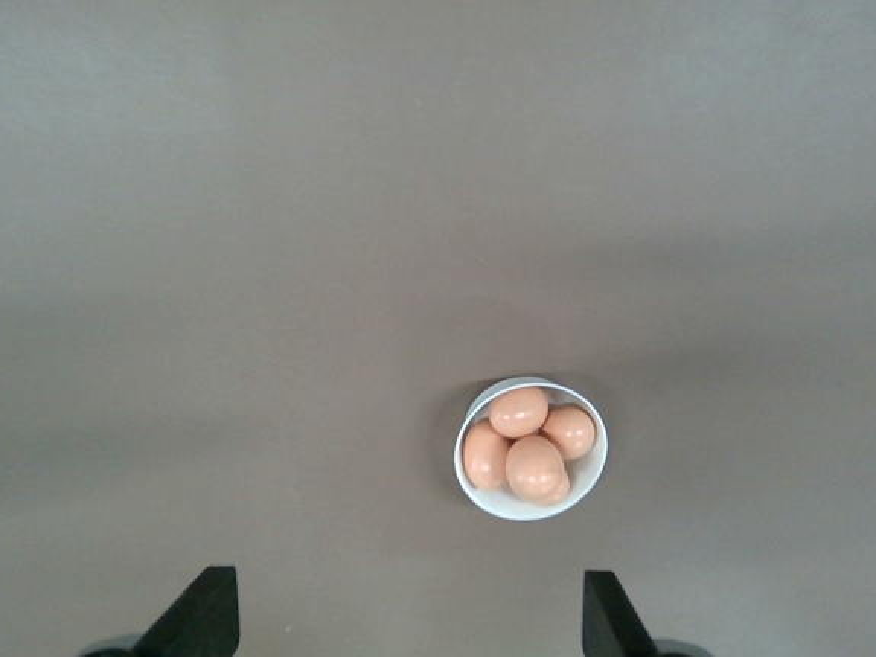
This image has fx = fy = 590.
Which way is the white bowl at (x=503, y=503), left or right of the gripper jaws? right
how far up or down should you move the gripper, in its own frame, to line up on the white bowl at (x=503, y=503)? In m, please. down 0.082
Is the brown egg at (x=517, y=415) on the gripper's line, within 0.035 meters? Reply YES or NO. NO
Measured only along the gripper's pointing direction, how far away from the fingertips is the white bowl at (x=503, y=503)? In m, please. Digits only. 0.296
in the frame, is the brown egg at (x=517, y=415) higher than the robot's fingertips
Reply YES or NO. YES
